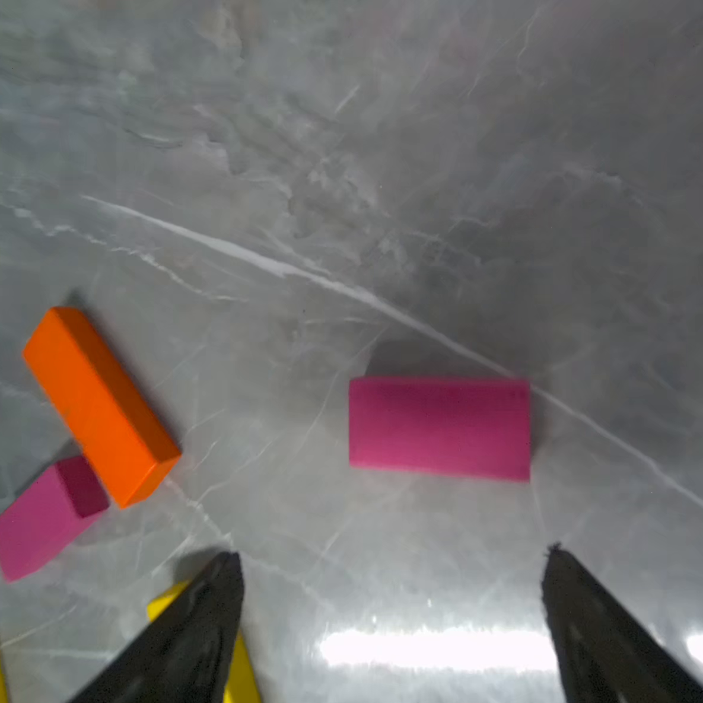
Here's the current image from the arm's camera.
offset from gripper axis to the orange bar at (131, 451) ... Left 4 inches / down 1 inch
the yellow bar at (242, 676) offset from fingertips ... Left 2 inches / down 4 inches / forward 1 inch
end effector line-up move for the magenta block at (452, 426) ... Right 1 inch / up 0 inches
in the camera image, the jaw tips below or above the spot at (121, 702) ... Above
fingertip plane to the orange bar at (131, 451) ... 3 inches
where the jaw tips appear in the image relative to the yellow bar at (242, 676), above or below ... Above
